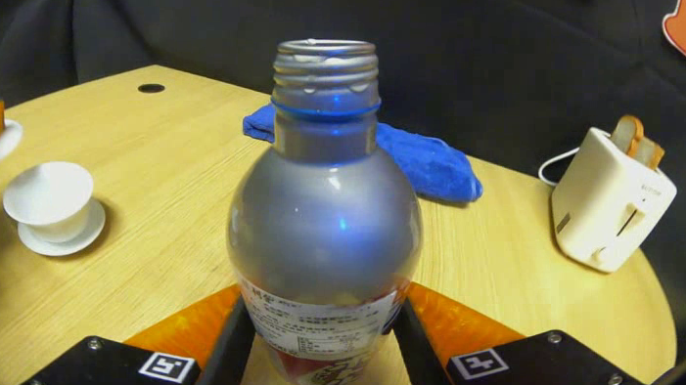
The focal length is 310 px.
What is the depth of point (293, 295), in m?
0.072
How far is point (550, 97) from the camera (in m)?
0.352
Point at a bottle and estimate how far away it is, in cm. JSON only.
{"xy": [322, 211], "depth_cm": 7.1}
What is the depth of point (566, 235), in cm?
26.4
